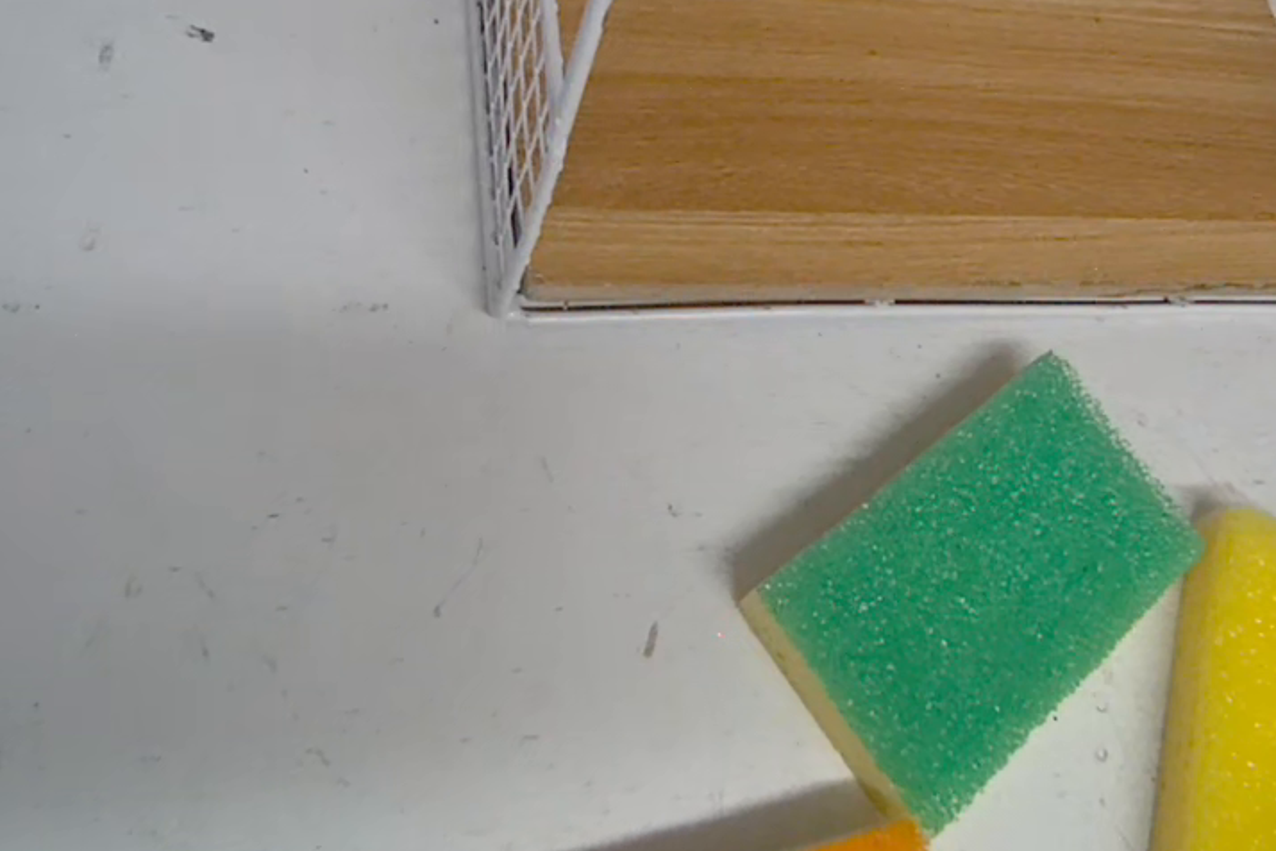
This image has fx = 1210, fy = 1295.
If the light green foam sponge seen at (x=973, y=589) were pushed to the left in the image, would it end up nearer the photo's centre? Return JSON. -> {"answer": "yes"}
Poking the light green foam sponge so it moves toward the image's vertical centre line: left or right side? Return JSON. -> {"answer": "right"}
